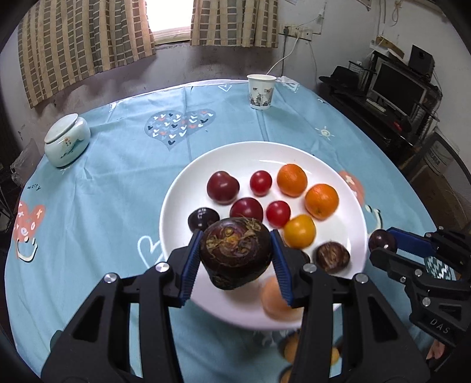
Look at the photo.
Operator: how wide would u say the dark brown passion fruit is
[1] 0.087 m
[2] 0.045 m
Robot: 2
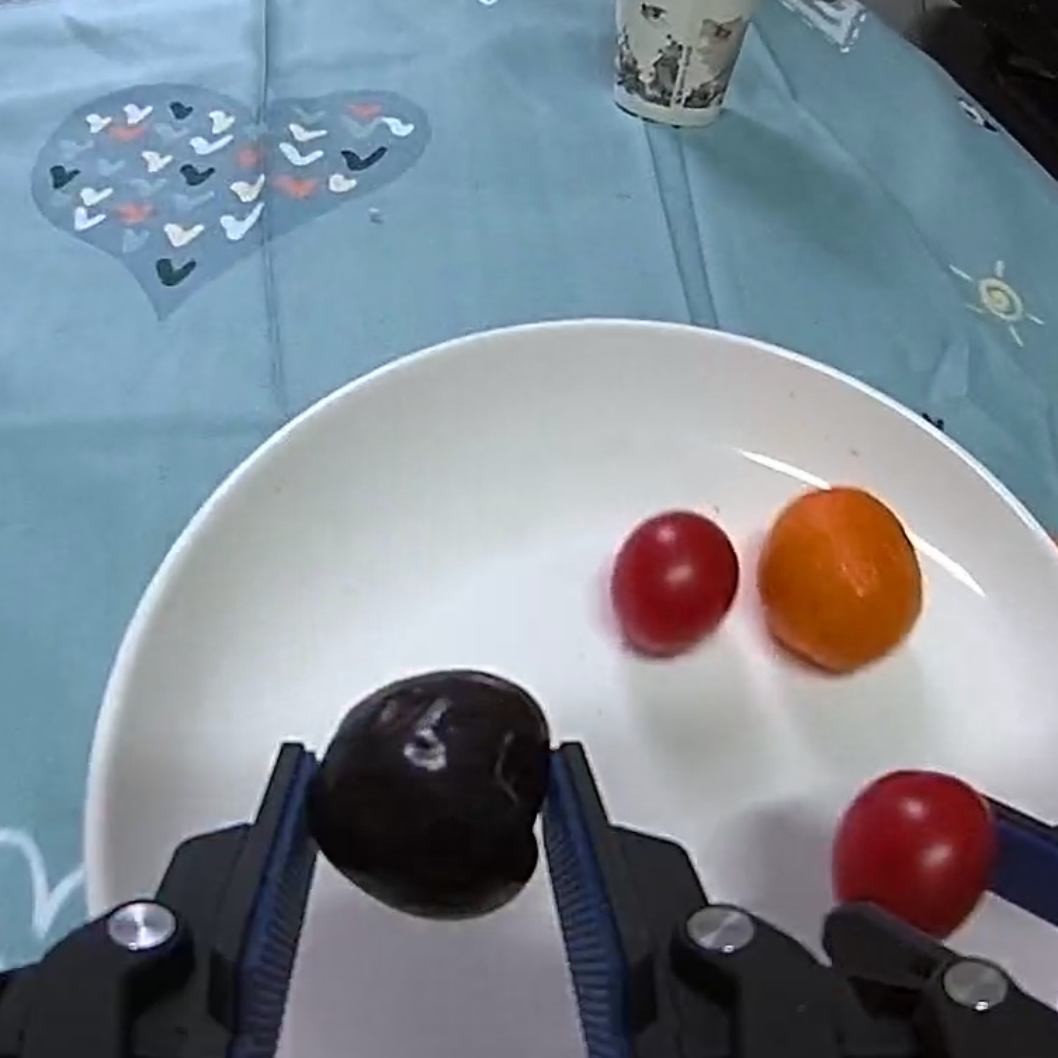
Operator: how wide would u say the dark plum is
[1] 0.062 m
[2] 0.030 m
Robot: 2
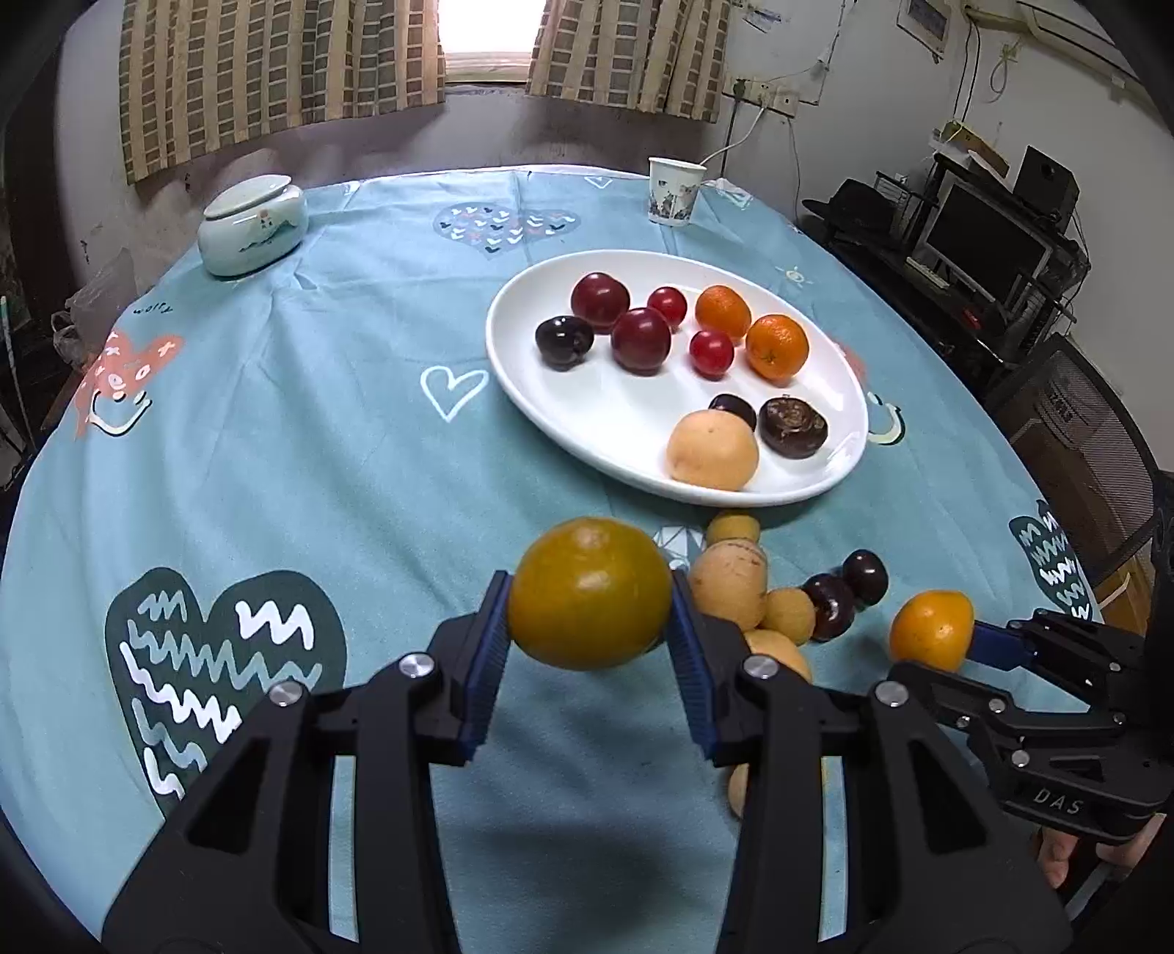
Operator: how wide would u say the greenish-yellow round fruit is
[1] 0.039 m
[2] 0.059 m
Robot: 1
